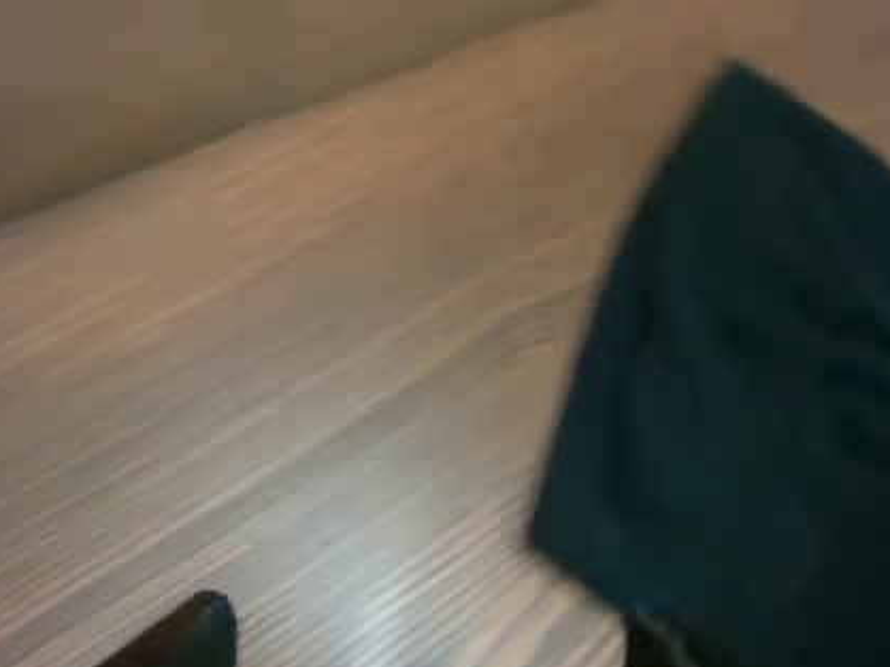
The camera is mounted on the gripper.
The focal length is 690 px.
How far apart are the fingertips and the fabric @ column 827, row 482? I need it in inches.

The fabric @ column 827, row 482 is 11 in away.

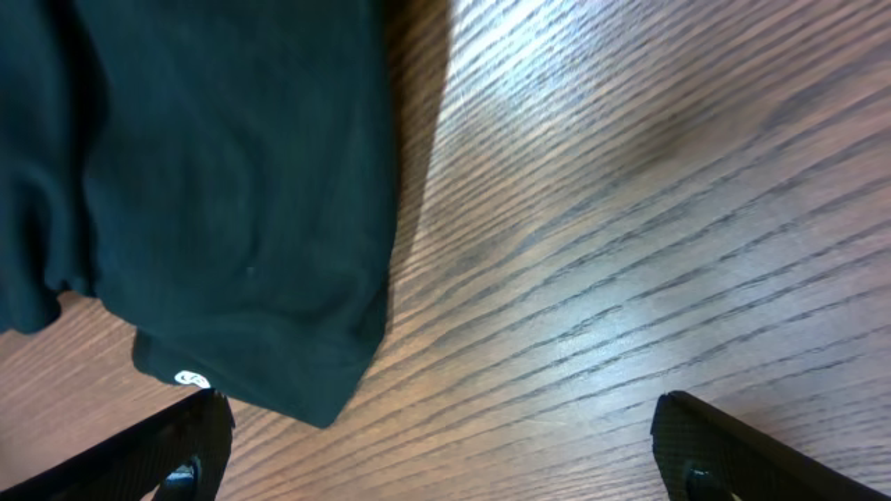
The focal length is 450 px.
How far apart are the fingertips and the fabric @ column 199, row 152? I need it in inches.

The fabric @ column 199, row 152 is 6 in away.

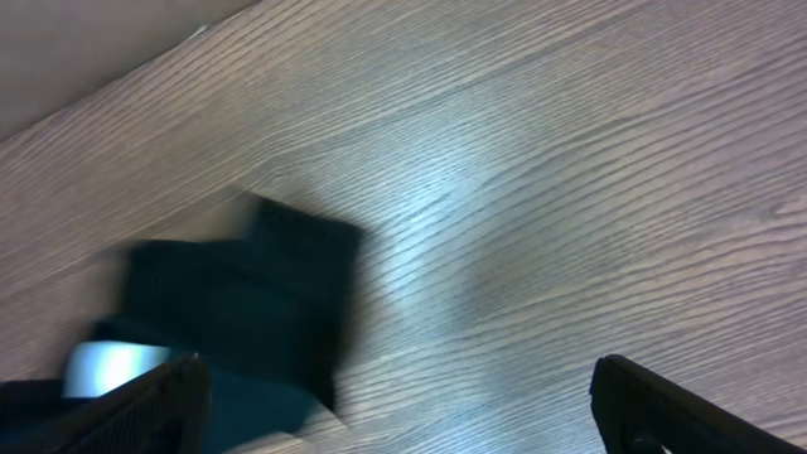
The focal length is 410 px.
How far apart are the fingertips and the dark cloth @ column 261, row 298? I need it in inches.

The dark cloth @ column 261, row 298 is 13 in away.

